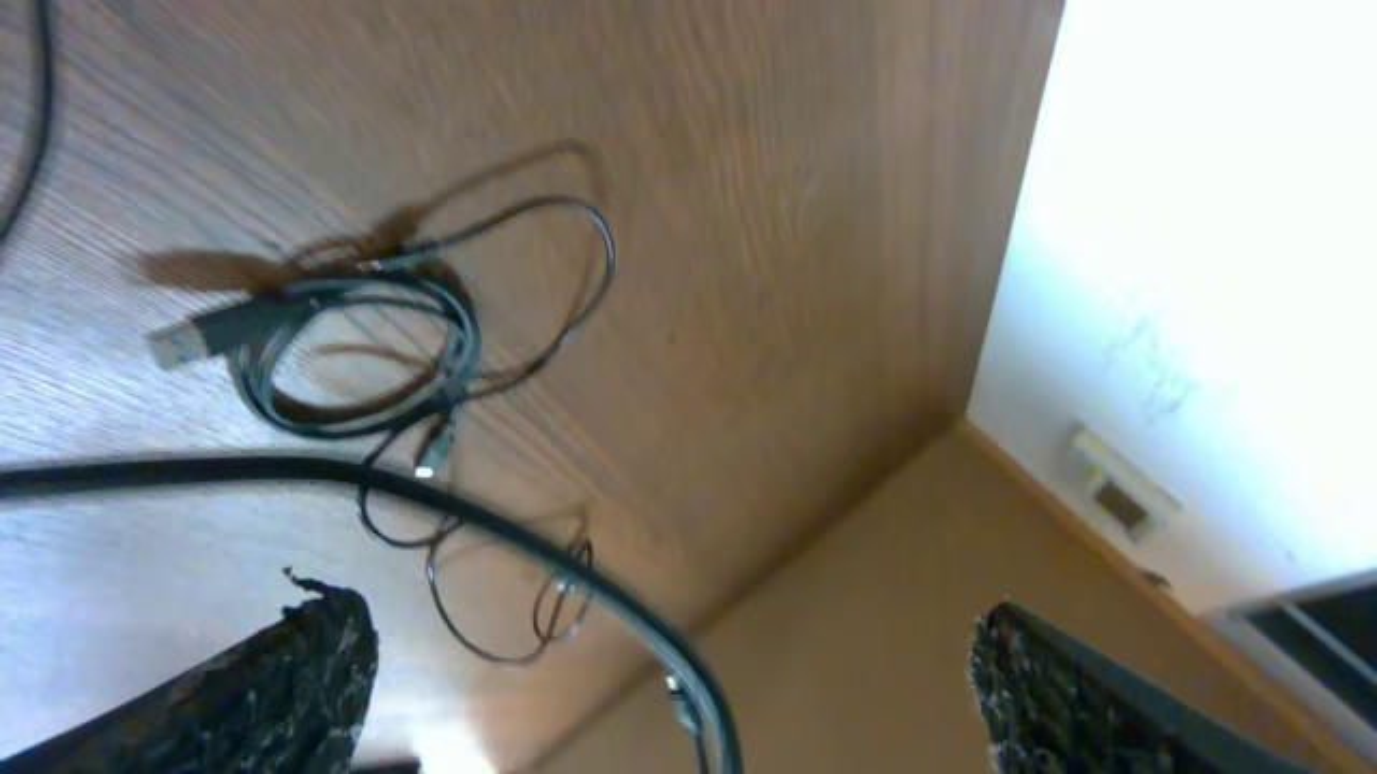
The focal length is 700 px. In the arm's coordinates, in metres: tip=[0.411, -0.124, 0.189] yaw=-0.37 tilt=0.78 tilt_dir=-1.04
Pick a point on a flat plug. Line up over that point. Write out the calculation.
Flat plug: pixel (205, 338)
Where the gripper would land: (251, 56)
Error right in the image: about -0.052 m
Error up in the image: about -0.071 m
Image right, in the arm's axes = (cos(yaw), sin(yaw)) = (cos(-0.37), sin(-0.37)) = (0.932, -0.362)
Image up, in the arm's axes = (-sin(yaw), cos(yaw)) = (0.362, 0.932)
Move = error right * image right + error up * image up = -0.052 * (0.932, -0.362) + (-0.071) * (0.362, 0.932) = (-0.074, -0.047) m
Target = tip + move = (0.411, -0.124) + (-0.074, -0.047) = (0.337, -0.171) m
Length of the move = sqrt((-0.074)^2 + (-0.047)^2) = 0.088 m
Lined up before the move (within 0.02 m)? 0.088 >= 0.02, so no
